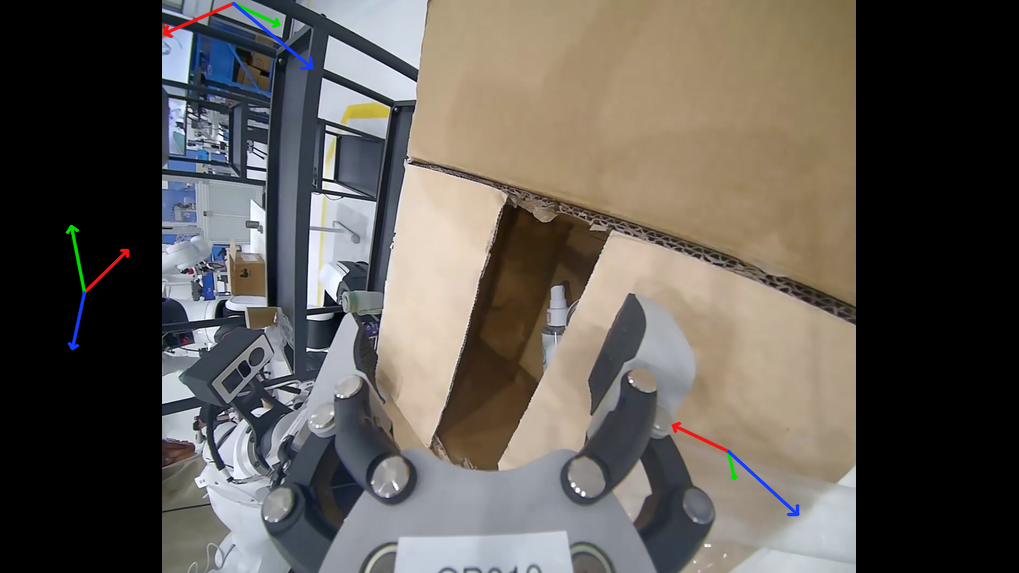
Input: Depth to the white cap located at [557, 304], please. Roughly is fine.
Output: 28 cm.
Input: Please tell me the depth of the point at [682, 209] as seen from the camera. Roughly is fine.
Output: 9 cm.
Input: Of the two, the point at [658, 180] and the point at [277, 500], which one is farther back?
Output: The point at [658, 180].
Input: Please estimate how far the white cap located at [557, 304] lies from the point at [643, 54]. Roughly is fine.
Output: 22 cm.
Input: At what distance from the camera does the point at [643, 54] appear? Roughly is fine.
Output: 9 cm.
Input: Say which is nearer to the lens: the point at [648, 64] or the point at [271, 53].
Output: The point at [648, 64].
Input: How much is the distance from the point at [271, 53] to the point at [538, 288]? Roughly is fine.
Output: 87 cm.
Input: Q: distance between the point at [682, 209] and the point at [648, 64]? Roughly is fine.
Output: 6 cm.
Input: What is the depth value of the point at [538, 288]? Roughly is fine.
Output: 32 cm.
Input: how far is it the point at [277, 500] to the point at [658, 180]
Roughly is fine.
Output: 15 cm.
